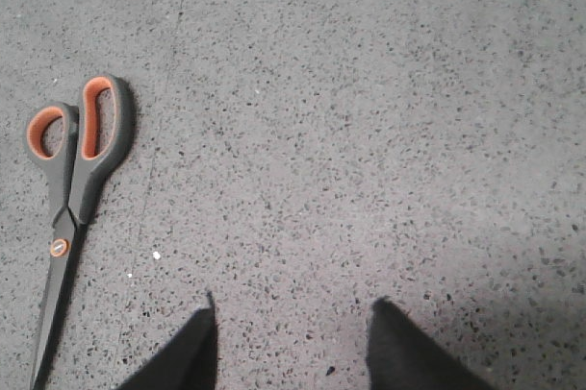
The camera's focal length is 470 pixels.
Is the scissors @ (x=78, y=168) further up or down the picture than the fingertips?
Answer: up
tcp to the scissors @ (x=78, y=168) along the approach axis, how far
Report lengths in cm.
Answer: 18.3 cm
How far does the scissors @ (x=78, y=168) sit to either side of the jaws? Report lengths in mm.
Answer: 131 mm left
